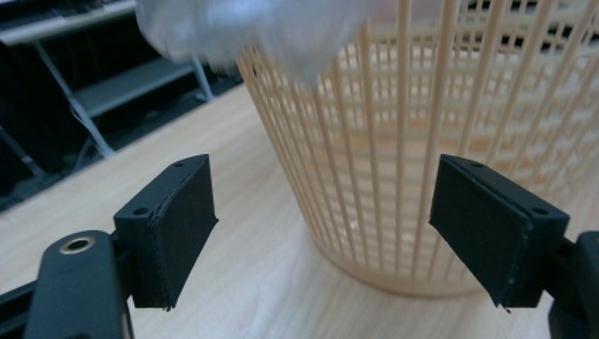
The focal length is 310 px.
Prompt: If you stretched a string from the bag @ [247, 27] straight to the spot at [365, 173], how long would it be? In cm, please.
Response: 8.3

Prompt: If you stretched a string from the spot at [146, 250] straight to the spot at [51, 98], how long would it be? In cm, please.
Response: 207.5

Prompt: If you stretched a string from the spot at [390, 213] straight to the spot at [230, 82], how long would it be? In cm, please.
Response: 238.2

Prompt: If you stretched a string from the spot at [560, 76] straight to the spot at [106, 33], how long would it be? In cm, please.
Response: 209.7

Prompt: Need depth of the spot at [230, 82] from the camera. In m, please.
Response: 2.370

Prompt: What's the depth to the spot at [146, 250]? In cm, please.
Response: 6.8

